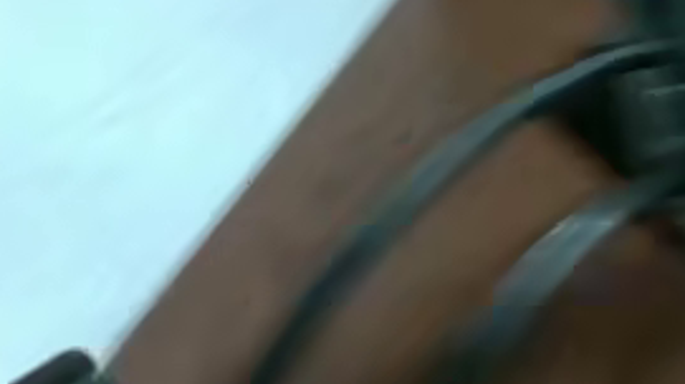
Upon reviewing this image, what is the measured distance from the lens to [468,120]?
74.4cm

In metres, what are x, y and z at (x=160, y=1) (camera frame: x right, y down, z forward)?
(-0.136, -0.144, 0.622)

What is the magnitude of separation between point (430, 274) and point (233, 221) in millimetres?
194

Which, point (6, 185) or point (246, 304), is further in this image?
point (246, 304)

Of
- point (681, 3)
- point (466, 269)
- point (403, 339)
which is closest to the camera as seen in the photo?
point (681, 3)

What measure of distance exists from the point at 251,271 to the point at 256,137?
0.148 m

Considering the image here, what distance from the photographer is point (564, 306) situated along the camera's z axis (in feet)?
1.765

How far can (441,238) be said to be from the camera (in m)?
0.623

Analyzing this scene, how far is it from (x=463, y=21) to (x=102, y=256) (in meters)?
0.494

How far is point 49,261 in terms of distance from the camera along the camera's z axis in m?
0.552

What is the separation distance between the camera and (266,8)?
74.7cm

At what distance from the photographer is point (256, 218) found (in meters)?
0.703

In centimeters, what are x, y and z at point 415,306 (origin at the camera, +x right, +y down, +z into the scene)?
(5.1, 7.8, 57.4)

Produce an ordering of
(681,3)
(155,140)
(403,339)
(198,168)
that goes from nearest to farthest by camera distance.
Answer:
1. (681,3)
2. (403,339)
3. (155,140)
4. (198,168)

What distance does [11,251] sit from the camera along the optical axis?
525 mm

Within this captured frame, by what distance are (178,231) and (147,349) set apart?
0.099 m

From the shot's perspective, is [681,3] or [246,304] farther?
[246,304]

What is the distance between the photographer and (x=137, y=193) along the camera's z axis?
62.0 cm

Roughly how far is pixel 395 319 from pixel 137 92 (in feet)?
0.813

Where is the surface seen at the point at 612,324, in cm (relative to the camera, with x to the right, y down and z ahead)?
(17.1, 8.4, 51.6)

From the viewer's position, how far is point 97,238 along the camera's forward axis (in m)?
0.589

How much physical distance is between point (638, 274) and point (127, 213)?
36.1cm

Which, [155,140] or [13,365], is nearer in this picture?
[13,365]
